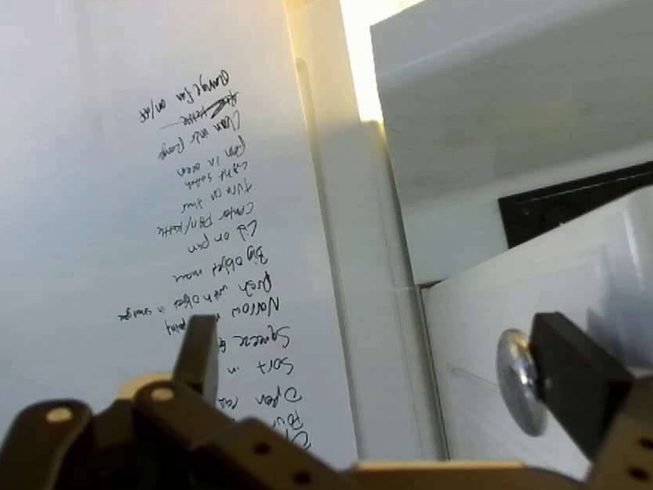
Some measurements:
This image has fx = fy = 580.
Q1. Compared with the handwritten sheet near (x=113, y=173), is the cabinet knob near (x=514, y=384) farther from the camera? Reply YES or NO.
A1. NO

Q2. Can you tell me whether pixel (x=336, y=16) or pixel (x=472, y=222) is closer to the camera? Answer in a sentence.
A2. Pixel (x=472, y=222) is the nearer one.

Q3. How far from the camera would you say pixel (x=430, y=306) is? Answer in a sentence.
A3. That's 495 mm.

